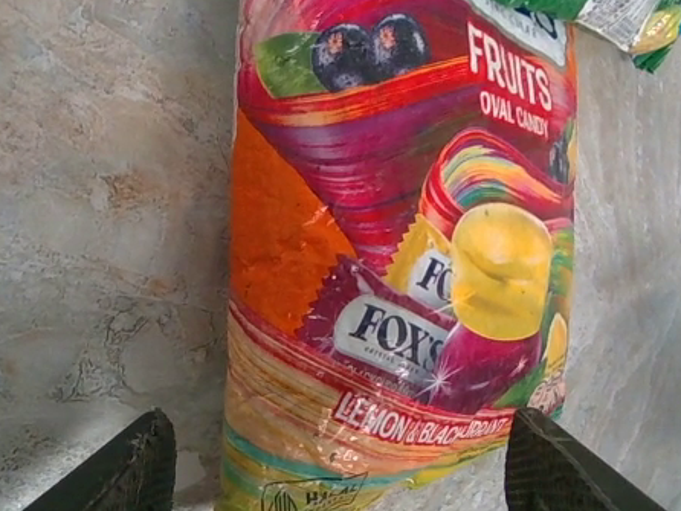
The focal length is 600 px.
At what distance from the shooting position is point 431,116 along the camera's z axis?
11.1cm

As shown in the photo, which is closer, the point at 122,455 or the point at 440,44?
the point at 122,455

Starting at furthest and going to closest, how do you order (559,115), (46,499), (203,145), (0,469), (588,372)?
(588,372), (559,115), (203,145), (0,469), (46,499)

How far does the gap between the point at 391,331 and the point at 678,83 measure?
0.813 ft

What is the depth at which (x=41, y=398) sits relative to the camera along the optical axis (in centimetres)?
9.9

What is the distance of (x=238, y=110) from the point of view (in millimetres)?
104

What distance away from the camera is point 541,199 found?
0.14 meters

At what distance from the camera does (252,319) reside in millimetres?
101

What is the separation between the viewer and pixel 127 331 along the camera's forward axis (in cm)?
10.8

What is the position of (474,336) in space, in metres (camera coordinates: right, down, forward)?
(0.028, 0.017, 0.125)

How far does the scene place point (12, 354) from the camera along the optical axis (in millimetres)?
96

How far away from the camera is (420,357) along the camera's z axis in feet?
0.37

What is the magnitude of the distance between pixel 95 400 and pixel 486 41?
105mm

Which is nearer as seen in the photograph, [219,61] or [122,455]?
[122,455]

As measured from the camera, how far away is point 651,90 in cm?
25.9

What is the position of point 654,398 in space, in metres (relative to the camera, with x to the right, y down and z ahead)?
(0.148, 0.067, 0.284)

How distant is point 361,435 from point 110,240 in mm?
56

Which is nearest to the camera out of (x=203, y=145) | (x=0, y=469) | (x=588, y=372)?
(x=0, y=469)

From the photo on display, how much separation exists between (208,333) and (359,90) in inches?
2.19

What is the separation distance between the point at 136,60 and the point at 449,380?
3.36 inches

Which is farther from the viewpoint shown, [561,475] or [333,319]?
[333,319]

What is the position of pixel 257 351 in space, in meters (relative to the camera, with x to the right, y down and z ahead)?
(-0.014, 0.016, 0.101)
